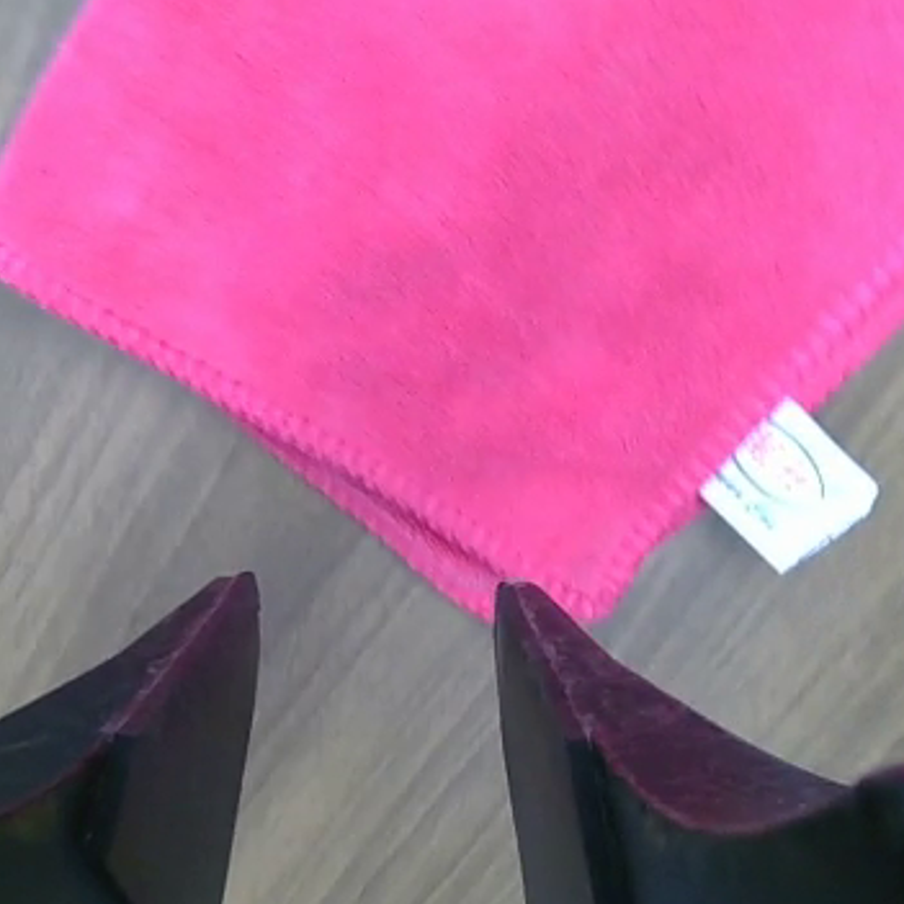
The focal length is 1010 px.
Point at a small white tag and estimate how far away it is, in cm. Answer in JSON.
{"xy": [794, 482], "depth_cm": 19.3}
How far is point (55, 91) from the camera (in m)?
0.175
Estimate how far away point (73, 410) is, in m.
0.205
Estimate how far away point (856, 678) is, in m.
0.220
